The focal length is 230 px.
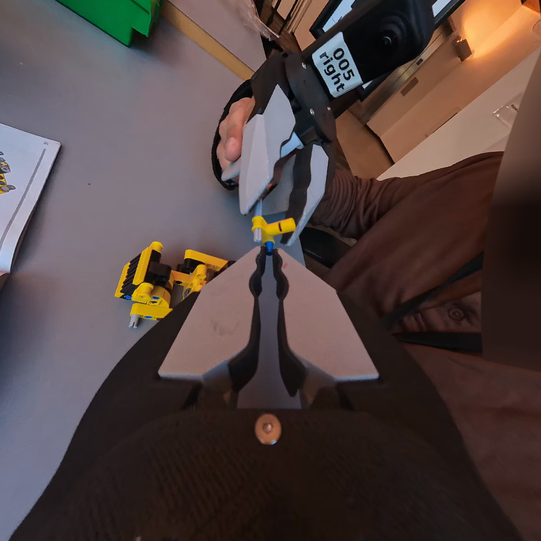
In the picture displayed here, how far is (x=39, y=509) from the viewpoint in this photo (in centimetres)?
4.2

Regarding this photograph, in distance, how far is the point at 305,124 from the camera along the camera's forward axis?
0.19 m

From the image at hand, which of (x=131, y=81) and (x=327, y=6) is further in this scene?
(x=327, y=6)

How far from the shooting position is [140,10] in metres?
0.27

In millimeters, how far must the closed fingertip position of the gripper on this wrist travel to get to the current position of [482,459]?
225

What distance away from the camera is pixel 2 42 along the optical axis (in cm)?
19.8

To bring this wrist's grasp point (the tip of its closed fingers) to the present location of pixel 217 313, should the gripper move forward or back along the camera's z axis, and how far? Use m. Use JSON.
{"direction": "back", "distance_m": 0.067}

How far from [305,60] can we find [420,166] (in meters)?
3.39

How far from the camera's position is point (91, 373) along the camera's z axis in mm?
133

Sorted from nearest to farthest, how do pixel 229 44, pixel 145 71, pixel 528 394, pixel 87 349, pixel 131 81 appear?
pixel 87 349, pixel 528 394, pixel 131 81, pixel 145 71, pixel 229 44

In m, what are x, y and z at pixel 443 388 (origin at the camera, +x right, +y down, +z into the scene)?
(0.153, 0.105, 0.201)

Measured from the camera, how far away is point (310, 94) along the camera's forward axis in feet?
0.61

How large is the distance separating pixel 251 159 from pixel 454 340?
0.783ft

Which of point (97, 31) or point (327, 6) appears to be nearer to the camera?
point (97, 31)

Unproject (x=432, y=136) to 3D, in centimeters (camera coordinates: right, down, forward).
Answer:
(198.7, -164.8, 278.6)

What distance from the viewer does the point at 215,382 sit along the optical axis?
0.212 ft

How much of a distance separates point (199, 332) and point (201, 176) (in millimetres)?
241

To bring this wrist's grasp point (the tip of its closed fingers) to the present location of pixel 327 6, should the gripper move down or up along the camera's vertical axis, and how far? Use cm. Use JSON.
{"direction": "up", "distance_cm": 63.5}

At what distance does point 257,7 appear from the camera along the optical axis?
2.19 metres

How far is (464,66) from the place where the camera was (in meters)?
3.94

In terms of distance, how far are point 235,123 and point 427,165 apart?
134.81 inches

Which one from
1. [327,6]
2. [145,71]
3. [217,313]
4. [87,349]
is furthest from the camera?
[327,6]

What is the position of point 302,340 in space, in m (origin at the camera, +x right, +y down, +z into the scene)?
(0.011, 0.023, 0.075)

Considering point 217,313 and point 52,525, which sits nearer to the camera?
point 52,525

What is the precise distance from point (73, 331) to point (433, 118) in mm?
5500

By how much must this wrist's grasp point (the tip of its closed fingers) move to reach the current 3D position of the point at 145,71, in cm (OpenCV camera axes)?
(-16.5, -24.9, 14.9)

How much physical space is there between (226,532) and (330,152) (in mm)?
236
